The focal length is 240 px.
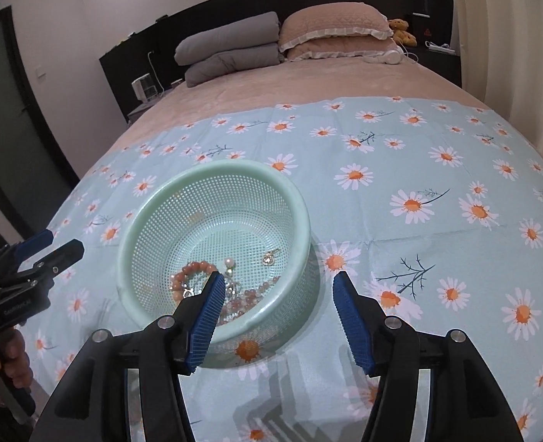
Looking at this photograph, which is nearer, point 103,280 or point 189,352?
point 189,352

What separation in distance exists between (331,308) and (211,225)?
19.6 cm

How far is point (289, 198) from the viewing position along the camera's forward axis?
22.7 cm

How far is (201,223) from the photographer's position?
12.70 inches

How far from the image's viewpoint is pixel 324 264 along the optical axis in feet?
0.834

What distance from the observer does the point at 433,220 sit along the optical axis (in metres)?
0.248

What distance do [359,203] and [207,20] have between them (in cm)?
181.1

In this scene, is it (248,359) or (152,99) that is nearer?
(248,359)

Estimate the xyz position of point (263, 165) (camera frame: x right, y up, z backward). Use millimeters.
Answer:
(-8, 62, -261)

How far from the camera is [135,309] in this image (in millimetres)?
180

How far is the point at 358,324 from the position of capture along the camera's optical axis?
3.08 inches

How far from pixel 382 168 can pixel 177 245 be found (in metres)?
0.324

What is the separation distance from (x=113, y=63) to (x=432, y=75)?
2.441 metres

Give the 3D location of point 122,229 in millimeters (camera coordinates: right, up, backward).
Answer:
(-273, -16, -374)

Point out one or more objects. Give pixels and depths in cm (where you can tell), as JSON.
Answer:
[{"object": "orange bead bracelet", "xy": [195, 267]}, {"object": "small gold pendant", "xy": [270, 257], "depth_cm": 27.4}, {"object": "mint-green mesh basket", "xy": [214, 170]}, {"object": "pink bead strand", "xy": [255, 294]}]

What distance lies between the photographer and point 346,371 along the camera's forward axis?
17.1 cm

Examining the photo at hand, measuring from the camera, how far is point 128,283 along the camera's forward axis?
205 mm
